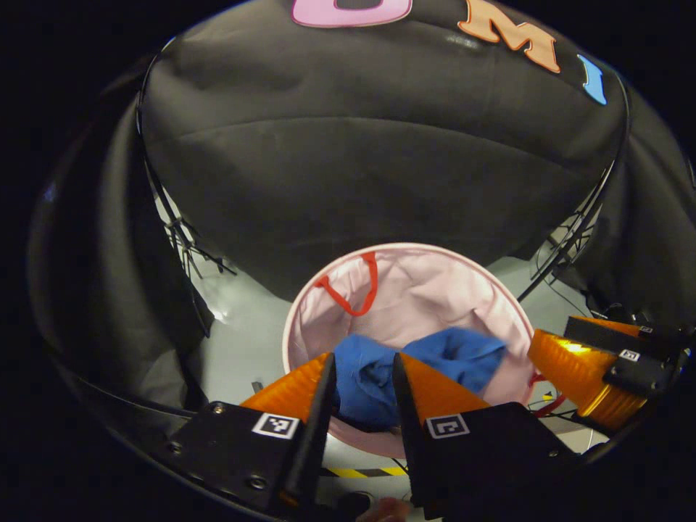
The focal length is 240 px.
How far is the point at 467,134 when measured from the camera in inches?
14.86

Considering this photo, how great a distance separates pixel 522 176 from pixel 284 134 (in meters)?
0.589

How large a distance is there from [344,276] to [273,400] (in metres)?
0.289

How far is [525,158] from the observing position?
403 millimetres

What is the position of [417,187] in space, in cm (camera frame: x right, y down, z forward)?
(15.7, -19.1, 48.6)

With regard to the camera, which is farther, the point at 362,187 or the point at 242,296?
the point at 242,296

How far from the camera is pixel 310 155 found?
421mm

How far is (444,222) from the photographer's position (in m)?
0.567

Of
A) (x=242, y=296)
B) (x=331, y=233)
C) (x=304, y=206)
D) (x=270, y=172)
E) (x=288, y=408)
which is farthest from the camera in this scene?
(x=242, y=296)

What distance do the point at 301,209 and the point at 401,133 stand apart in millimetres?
292

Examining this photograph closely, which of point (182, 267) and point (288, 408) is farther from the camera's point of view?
point (182, 267)

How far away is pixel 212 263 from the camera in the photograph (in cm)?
89.4

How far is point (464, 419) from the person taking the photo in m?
0.064

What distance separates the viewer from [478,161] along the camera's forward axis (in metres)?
0.425

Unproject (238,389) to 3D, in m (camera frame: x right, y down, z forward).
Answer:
(-0.387, 0.496, 0.617)

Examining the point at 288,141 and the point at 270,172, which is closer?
the point at 288,141

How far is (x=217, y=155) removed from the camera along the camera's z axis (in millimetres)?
393

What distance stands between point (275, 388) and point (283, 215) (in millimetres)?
483

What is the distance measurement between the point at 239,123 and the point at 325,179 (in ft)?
0.777

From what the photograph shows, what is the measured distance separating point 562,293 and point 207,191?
5.349 feet

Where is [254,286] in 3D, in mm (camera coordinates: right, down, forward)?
(-371, 113, 855)

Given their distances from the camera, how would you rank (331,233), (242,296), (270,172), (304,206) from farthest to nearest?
(242,296)
(331,233)
(304,206)
(270,172)

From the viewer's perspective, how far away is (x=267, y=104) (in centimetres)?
32.8
